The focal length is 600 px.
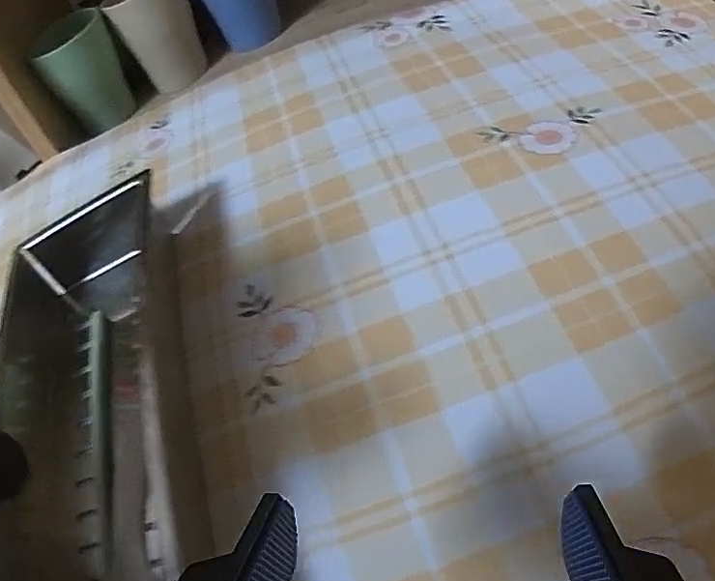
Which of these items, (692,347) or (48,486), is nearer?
(692,347)

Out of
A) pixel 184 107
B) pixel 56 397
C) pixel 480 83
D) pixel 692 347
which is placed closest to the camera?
pixel 692 347

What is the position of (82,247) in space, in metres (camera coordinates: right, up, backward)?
(-0.157, 0.028, -0.315)

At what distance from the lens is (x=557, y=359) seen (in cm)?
21.4

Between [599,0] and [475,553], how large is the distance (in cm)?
39.3

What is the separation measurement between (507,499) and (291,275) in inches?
5.70

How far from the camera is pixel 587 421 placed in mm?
195

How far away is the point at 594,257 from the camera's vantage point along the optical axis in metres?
0.24

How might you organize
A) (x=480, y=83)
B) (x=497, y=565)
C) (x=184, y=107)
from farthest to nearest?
(x=184, y=107)
(x=480, y=83)
(x=497, y=565)

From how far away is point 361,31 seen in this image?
16.91 inches

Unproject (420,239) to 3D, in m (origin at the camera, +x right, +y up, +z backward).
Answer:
(0.028, 0.023, -0.271)

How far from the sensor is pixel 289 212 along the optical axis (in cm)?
31.0

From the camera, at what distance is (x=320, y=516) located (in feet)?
0.66

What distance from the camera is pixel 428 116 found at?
332mm

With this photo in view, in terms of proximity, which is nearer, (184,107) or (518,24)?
(518,24)

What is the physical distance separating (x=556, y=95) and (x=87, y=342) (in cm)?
29.1

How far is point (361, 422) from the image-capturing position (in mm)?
221

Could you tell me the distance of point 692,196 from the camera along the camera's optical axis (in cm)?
24.6

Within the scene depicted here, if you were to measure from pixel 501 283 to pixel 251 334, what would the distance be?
111 millimetres

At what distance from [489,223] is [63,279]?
241 millimetres

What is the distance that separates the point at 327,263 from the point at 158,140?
0.21 metres

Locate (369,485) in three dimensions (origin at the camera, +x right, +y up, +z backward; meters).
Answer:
(0.004, -0.069, -0.203)

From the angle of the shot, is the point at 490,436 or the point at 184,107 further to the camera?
the point at 184,107
